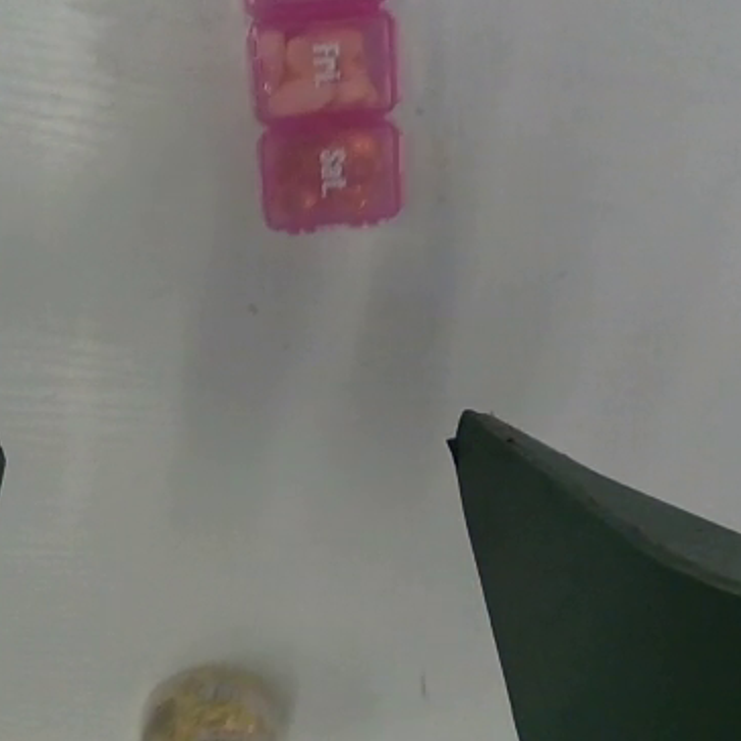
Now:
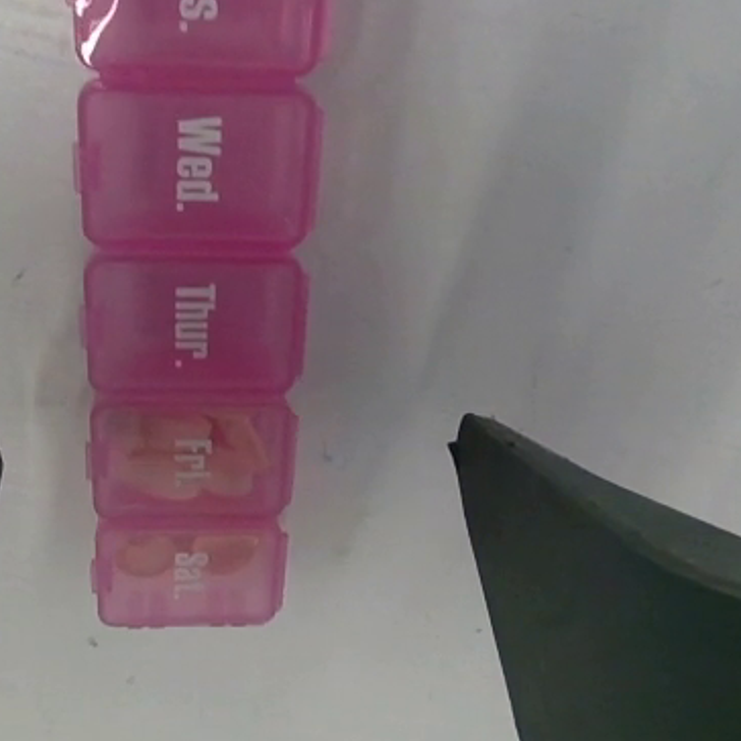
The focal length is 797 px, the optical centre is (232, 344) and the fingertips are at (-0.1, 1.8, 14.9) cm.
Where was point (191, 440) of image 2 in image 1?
[323, 45]
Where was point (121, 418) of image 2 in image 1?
[271, 42]
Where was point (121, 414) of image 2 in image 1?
[271, 38]
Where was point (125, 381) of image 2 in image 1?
[272, 1]
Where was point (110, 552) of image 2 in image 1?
[272, 160]
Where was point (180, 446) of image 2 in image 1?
[316, 51]
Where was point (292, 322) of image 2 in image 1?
out of view
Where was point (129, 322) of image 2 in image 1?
out of view
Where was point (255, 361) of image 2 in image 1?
out of view
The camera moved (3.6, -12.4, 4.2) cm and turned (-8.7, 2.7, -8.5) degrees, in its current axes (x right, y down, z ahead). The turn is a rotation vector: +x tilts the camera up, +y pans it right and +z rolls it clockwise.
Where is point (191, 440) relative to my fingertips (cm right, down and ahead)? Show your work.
Match in image 1: (323, 45)
Lens distortion: small
Corrected for the turn = (323, 45) rotated by (8.7, -2.7, 8.5) degrees = (346, -84)
Parallax in y = -84 - 440 = -524 px
Pixels from centre = -84 - 344 = -428 px
Depth = (focal length * move down - pixels from centre * move ahead) / parallax = (797 * (-12.4) - (-428) * 4.2) / (-524) = (-9882.8 - (-1797.6)) / (-524) = -8085.2 / (-524) = 15.4 cm
Right of the camera = (x - centre x) * depth / focal length = (191 - 232) * 15.4 / 797 = -0.8 cm
Down from the camera = (y - centre y) * depth / focal length = (440 - 344) * 15.4 / 797 = 1.9 cm
From the fingertips = (right, down, depth) - fingertips = (-0.8, 1.9, 15.4) - (-0.1, 1.8, 14.9) = (-0.7, 0.1, 0.5) cm
Is that point where the fingertips would close? yes
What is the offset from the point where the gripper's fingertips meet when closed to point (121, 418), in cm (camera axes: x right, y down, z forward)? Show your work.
Match in image 1: (271, 42)
Lens distortion: small
Corrected for the turn = (271, 42) rotated by (8.7, -2.7, 8.5) degrees = (292, -97)
Parallax in y = -97 - 418 = -515 px
Pixels from centre = -97 - 344 = -441 px
Depth = (focal length * move down - pixels from centre * move ahead) / parallax = (797 * (-12.4) - (-441) * 4.2) / (-515) = (-9882.8 - (-1852.2)) / (-515) = -8030.6 / (-515) = 15.6 cm
Right of the camera = (x - centre x) * depth / focal length = (121 - 232) * 15.6 / 797 = -2.2 cm
Down from the camera = (y - centre y) * depth / focal length = (418 - 344) * 15.6 / 797 = 1.4 cm
From the fingertips = (right, down, depth) - fingertips = (-2.2, 1.4, 15.6) - (-0.1, 1.8, 14.9) = (-2.1, -0.4, 0.7) cm
Is that point where the fingertips would close? maybe
